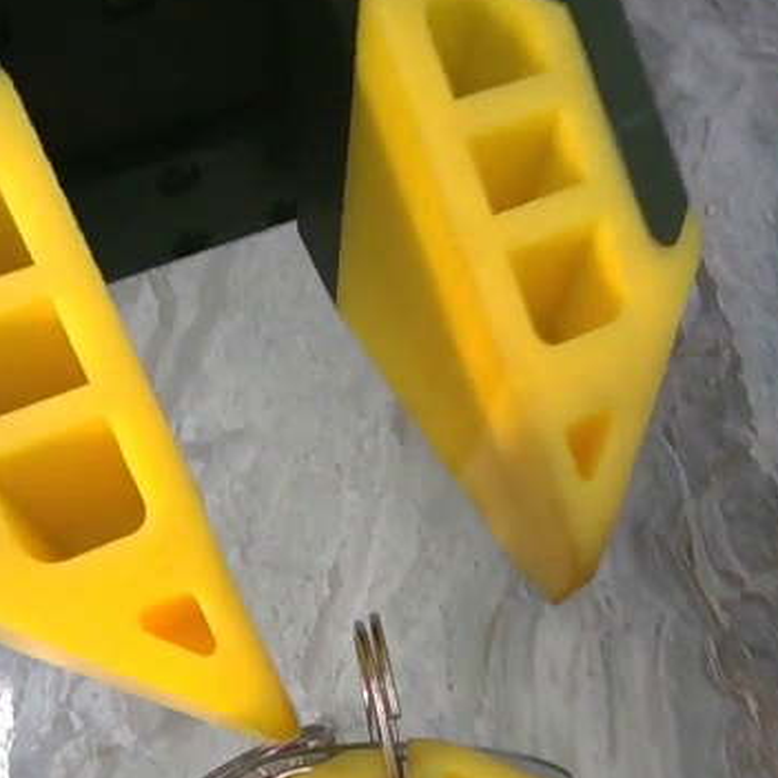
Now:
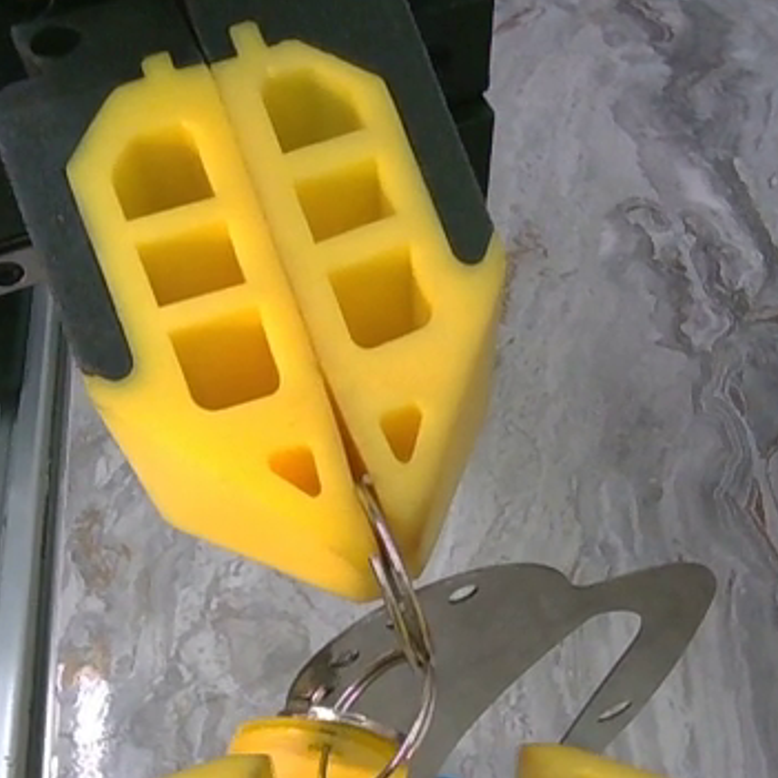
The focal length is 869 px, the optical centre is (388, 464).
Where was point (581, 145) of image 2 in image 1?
hidden
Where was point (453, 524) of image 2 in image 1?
[373, 560]
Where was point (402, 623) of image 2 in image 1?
moved
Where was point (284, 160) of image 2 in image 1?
moved
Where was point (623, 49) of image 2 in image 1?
hidden
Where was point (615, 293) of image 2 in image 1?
hidden
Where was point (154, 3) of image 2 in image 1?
moved
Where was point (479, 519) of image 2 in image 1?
[402, 556]
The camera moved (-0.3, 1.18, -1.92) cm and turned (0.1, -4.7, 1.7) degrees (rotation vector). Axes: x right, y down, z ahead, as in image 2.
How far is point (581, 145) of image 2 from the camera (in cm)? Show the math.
Match in image 1: hidden, so can't triangulate
Estimated depth ≈ 45.8 cm
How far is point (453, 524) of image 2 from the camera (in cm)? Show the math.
Match in image 1: (373, 560)
Lens distortion: small
Corrected for the turn = (373, 560) rotated by (-0.1, 4.7, -1.7) degrees = (447, 561)
Shift in y = 561 - 524 = 37 px
Pixels from centre = 561 - 464 = 97 px
Depth = (focal length * move down - pixels from centre * move ahead) / shift = (869 * 1.18 - 97 * (-1.92)) / 37 = (1025.42 - (-186.24)) / 37 = 1211.66 / 37 = 32.7 cm
